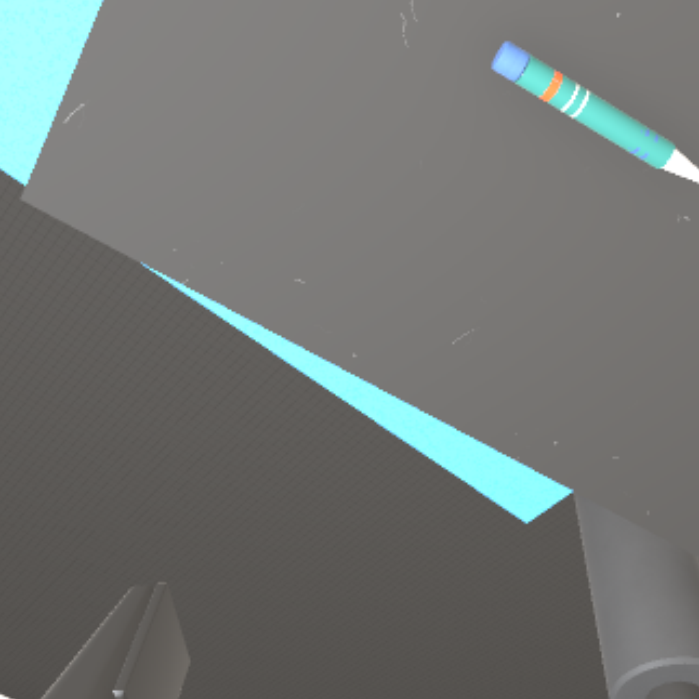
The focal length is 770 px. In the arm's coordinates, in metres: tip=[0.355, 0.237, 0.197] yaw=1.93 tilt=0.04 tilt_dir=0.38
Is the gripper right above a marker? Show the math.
Marker: at (594, 111)
Spot straight below the gripper: (480, 53)
Gap right in the image ≈ 0.047 m
Gap up in the image ≈ -0.021 m
Image right, in the arm's axes = (cos(yaw), sin(yaw)) = (cos(1.93), sin(1.93)) = (-0.352, 0.936)
Image up, in the arm's axes = (-sin(yaw), cos(yaw)) = (-0.936, -0.352)
Move = gap right * image right + gap up * image up = 0.047 * (-0.352, 0.936) + (-0.021) * (-0.936, -0.352) = (0.003, 0.051) m
New position = tip + move = (0.355, 0.237) + (0.003, 0.051) = (0.358, 0.288) m
Distance to move = sqrt(0.003^2 + 0.051^2) = 0.051 m
Lined up (within 0.02 m)? 0.051 >= 0.02, so no
